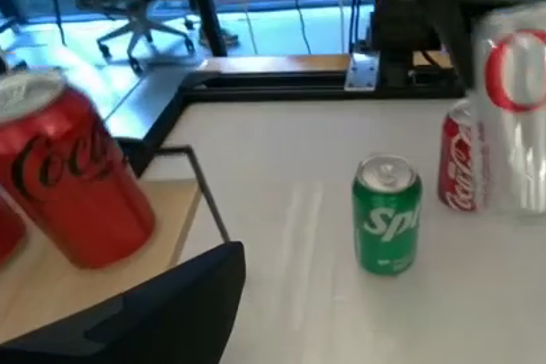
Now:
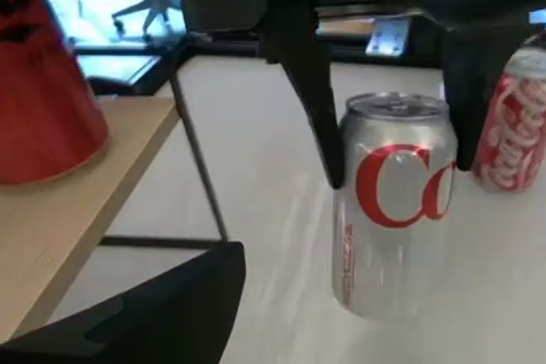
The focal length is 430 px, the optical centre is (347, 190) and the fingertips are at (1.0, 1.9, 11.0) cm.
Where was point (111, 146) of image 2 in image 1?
[158, 228]
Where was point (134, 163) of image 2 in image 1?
[177, 241]
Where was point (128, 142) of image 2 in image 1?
[170, 223]
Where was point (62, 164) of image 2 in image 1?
[130, 250]
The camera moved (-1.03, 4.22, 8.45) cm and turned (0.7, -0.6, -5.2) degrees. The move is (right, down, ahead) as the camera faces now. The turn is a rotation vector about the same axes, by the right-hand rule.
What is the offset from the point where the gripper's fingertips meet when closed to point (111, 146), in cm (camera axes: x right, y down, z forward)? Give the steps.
In image 1: (158, 228)
Lens distortion: small
Corrected for the turn = (158, 228) rotated by (-0.7, 0.6, 5.2) degrees = (160, 216)
Shift in y = 216 - 146 = 70 px
Pixels from centre = 216 - 190 = 26 px
Depth = (focal length * move down - pixels from centre * move ahead) / shift = (430 * 4.22 - 26 * 8.45) / 70 = (1814.6 - 219.7) / 70 = 1594.9 / 70 = 22.8 cm
Right of the camera: about -12.7 cm
Down from the camera: about -2.4 cm
From the fingertips = (right, down, depth) - fingertips = (-12.7, -2.4, 22.8) - (1.0, 1.9, 11.0) = (-13.7, -4.3, 11.8) cm
If I closed now, would that point be between the fingertips? no
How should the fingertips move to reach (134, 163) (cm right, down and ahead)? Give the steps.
In image 1: (177, 241)
Lens distortion: small
Corrected for the turn = (177, 241) rotated by (-0.7, 0.6, 5.2) degrees = (178, 231)
Shift in y = 231 - 163 = 68 px
Pixels from centre = 231 - 190 = 41 px
Depth = (focal length * move down - pixels from centre * move ahead) / shift = (430 * 4.22 - 41 * 8.45) / 68 = (1814.6 - 346.45) / 68 = 1468.15 / 68 = 21.6 cm
Right of the camera: about -10.9 cm
Down from the camera: about -1.4 cm
From the fingertips = (right, down, depth) - fingertips = (-10.9, -1.4, 21.6) - (1.0, 1.9, 11.0) = (-11.9, -3.3, 10.6) cm
If I closed now, would that point be between the fingertips? no
